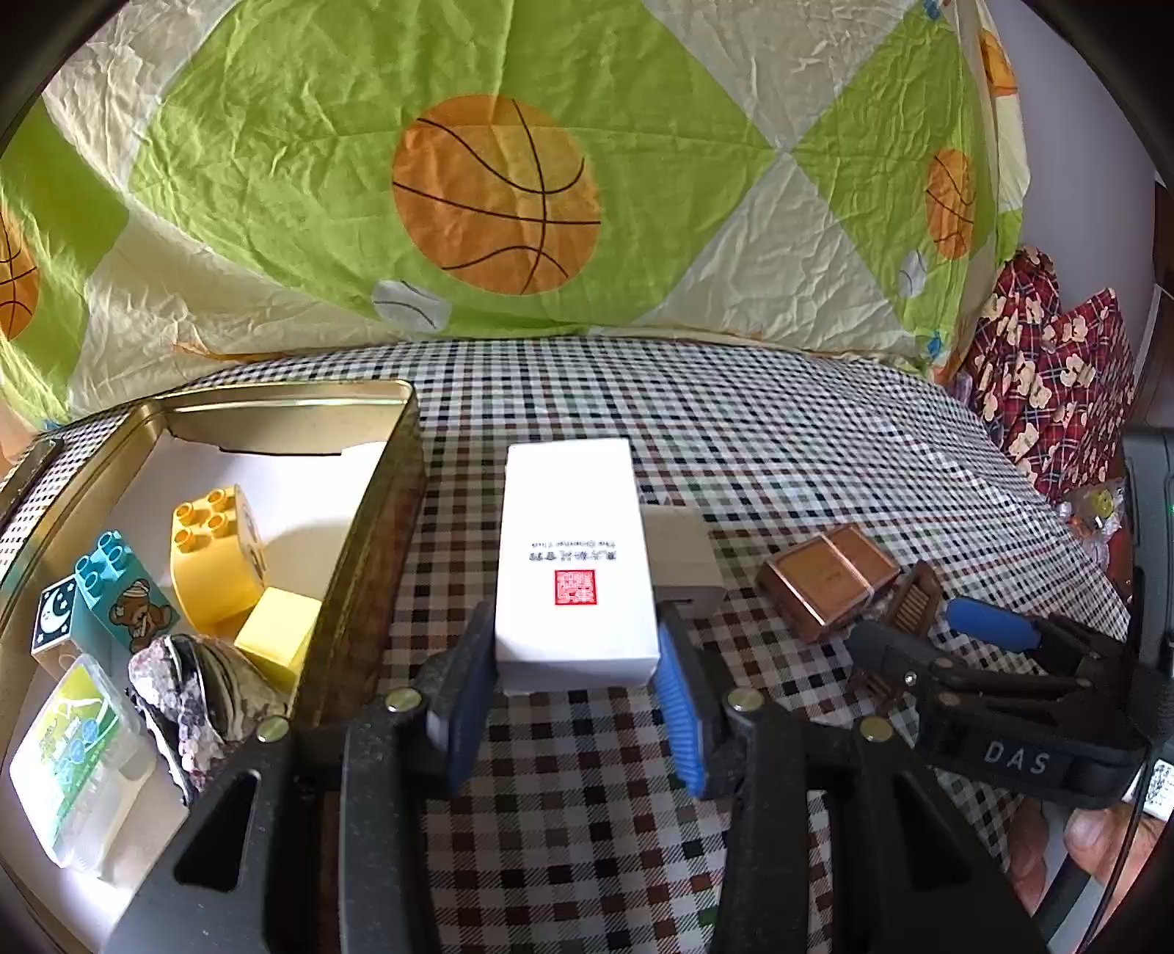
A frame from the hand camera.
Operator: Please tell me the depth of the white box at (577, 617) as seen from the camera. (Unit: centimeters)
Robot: Depth: 10.8 cm.
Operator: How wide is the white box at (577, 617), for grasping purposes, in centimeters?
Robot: I'd estimate 4.0 cm.
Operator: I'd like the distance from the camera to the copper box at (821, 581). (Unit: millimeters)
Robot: About 172 mm from the camera.
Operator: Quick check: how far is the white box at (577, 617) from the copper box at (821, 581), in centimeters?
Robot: It comes to 12.4 cm.
